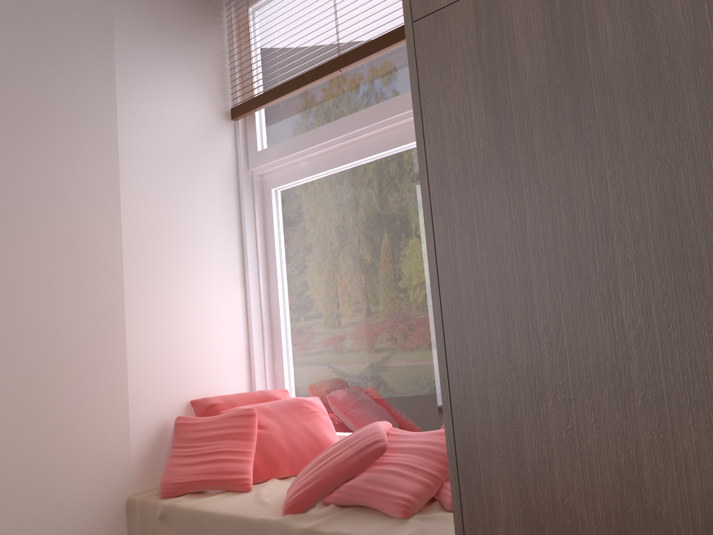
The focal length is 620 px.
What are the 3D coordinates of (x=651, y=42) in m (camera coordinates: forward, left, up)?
(1.17, -0.56, 0.43)

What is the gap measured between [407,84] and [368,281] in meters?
0.79

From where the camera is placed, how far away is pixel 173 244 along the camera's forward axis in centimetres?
259

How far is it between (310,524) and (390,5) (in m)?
1.82

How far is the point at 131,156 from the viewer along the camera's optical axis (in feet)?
8.20

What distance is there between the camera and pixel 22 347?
216 centimetres

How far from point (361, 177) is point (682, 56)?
1.55m

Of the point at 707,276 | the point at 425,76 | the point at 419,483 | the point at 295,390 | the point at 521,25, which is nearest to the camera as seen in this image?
the point at 707,276

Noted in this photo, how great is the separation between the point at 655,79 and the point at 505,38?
0.35 meters

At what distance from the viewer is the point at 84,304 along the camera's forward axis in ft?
7.55

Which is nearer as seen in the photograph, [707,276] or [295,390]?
[707,276]

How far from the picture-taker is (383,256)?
2.49m

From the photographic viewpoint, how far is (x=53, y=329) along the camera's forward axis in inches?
87.7

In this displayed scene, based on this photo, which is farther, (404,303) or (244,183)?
(244,183)

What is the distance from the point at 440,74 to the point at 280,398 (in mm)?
1627

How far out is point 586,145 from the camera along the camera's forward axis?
1.25 meters

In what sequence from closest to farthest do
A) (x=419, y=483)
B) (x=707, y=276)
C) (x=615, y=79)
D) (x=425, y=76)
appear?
(x=707, y=276)
(x=615, y=79)
(x=425, y=76)
(x=419, y=483)

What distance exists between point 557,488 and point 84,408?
5.63 ft

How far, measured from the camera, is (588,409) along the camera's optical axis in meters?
1.23

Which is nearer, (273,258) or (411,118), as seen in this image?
(411,118)

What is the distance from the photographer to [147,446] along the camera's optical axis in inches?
93.7

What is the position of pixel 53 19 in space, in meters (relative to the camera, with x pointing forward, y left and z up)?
(2.38, 1.17, 0.96)

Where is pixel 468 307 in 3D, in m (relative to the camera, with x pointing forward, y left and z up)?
(1.41, -0.26, -0.09)
